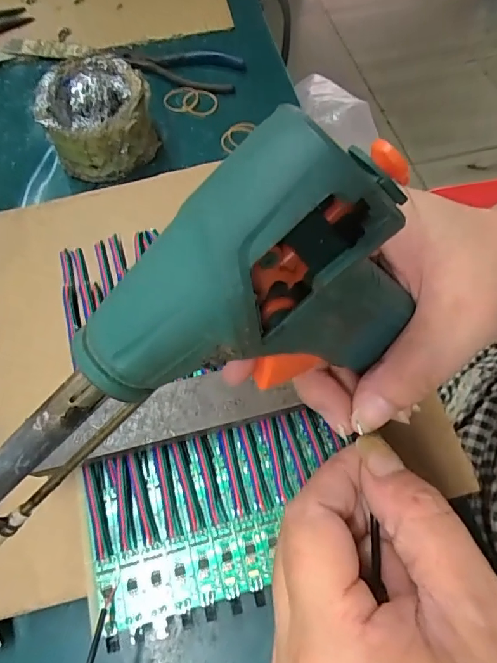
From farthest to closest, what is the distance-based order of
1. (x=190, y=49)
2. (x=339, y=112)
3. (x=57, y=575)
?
(x=339, y=112) > (x=190, y=49) > (x=57, y=575)

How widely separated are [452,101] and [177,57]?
1.405 metres

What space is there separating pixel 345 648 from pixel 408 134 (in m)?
1.529

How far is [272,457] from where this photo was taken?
0.255 metres

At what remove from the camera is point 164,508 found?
24.8cm

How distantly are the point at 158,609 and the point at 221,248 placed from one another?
0.650ft

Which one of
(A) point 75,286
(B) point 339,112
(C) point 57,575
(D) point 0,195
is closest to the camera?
(C) point 57,575

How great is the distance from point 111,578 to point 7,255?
218mm

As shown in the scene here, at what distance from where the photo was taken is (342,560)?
0.134 meters

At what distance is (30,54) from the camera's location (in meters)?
0.457

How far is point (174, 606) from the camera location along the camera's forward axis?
0.750 feet

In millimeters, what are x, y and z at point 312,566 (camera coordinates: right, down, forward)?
(18, 65, 133)

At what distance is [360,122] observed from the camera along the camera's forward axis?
0.709 meters

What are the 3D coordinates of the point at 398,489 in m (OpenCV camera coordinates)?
(0.047, 0.049, 0.148)

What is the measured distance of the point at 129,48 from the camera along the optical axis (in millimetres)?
459

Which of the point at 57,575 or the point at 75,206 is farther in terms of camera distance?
the point at 75,206

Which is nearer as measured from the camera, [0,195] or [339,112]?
[0,195]

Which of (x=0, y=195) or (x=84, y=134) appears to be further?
(x=0, y=195)

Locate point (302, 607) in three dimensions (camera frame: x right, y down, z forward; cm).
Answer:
(1.4, 7.4, 12.8)

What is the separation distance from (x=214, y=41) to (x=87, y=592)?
18.78 inches

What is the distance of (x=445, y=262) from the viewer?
161mm

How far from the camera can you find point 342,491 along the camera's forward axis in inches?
6.06

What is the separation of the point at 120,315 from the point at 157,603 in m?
0.173
